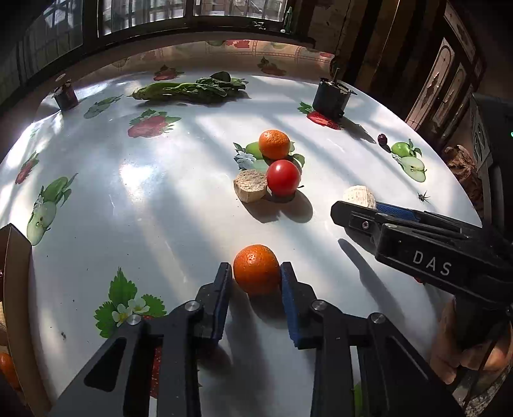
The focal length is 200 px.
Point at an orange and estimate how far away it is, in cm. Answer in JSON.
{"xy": [257, 274], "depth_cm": 10.7}
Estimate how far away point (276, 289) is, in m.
0.127
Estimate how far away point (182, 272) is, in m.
0.124
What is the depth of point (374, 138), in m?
0.287
